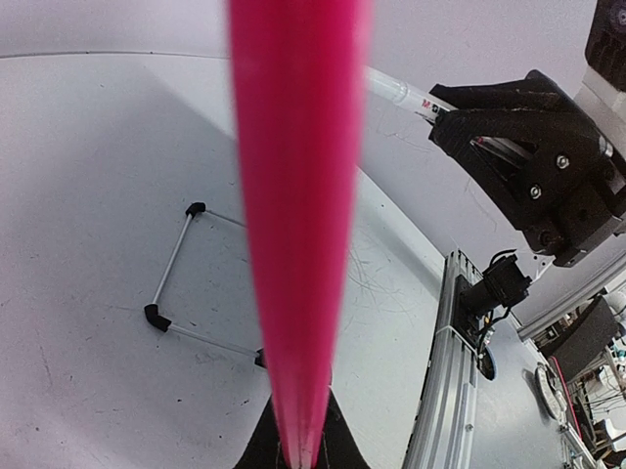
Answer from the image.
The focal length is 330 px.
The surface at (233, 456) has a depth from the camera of 20.8 centimetres.
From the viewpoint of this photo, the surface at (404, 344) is 41.9 centimetres away.
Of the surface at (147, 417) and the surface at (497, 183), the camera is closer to the surface at (497, 183).
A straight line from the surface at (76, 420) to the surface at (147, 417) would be 5.2 centimetres long.
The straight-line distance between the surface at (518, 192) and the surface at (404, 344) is 33.6 centimetres.
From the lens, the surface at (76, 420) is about 16.0 centimetres away.
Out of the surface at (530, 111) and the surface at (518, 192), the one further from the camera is the surface at (518, 192).
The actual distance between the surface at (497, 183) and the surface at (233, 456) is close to 25.1 centimetres.
